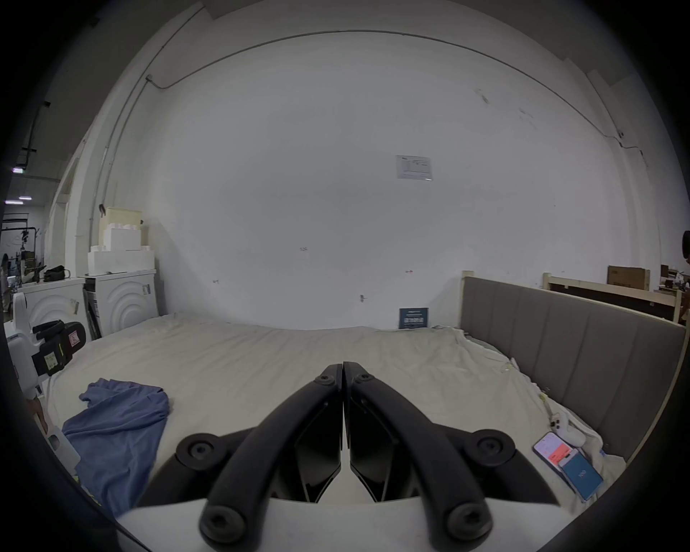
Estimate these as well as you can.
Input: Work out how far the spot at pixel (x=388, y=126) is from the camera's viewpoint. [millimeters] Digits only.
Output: 1065
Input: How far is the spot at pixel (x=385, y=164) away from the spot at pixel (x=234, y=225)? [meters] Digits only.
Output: 1.029
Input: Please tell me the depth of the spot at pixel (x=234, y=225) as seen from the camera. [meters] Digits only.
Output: 1.179
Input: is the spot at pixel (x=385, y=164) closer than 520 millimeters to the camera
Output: No.
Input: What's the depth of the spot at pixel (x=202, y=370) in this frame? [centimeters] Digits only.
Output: 57.0
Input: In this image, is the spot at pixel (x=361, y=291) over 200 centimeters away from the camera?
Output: No.
